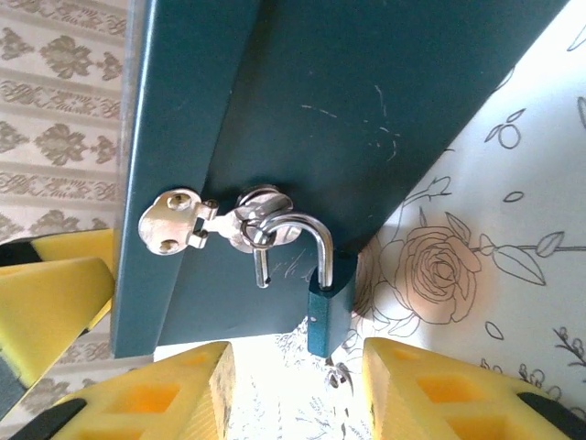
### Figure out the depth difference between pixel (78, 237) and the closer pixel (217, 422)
115 mm

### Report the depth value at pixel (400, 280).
106 mm

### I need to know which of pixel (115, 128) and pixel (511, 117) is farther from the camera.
pixel (115, 128)

